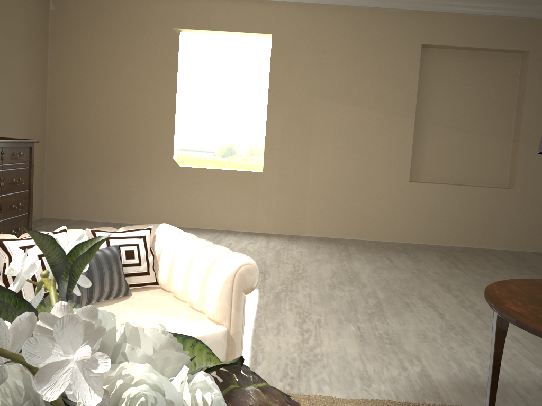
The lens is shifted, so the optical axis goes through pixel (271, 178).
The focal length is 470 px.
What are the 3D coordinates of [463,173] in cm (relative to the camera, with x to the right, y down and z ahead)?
(194, -4, 473)

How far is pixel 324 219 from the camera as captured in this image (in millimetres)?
4650

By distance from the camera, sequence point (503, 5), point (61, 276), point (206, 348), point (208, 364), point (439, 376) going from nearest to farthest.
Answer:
point (61, 276), point (208, 364), point (206, 348), point (439, 376), point (503, 5)

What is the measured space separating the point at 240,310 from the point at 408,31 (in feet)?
12.5

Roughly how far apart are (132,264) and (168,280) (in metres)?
0.14

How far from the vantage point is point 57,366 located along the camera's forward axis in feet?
1.13

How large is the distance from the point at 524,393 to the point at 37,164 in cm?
431

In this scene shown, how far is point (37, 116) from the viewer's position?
14.6 feet

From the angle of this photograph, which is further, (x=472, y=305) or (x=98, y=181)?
(x=98, y=181)

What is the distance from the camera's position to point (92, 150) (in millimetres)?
4638

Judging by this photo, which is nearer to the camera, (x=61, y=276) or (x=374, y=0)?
(x=61, y=276)

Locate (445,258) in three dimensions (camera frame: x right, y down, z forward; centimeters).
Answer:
(153, 70, 410)

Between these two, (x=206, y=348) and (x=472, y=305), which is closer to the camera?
(x=206, y=348)

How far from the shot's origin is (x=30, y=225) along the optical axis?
11.8ft

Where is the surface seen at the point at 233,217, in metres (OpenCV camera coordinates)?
(-0.38, 0.39, 4.66)

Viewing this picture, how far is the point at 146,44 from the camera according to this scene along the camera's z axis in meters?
4.55

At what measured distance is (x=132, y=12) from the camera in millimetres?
4528

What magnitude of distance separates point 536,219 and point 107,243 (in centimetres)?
436

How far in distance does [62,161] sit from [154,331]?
15.0 ft

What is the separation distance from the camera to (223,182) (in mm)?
4640

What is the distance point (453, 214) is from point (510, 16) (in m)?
1.96

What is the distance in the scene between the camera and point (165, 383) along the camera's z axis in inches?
17.6

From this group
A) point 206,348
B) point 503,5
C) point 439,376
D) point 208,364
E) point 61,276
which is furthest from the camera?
point 503,5
